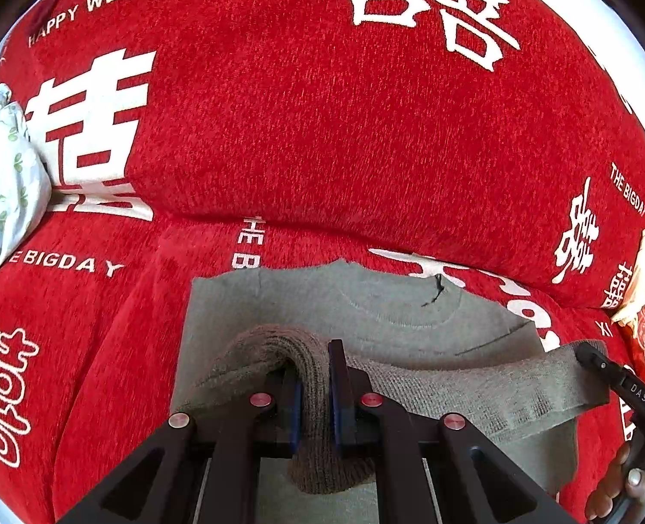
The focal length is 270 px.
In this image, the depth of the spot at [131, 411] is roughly 6 in.
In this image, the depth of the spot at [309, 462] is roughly 3 in.
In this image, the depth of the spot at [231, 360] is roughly 4 in.
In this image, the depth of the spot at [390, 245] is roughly 14 in.
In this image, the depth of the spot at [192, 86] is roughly 10 in.
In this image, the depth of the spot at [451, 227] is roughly 12 in.
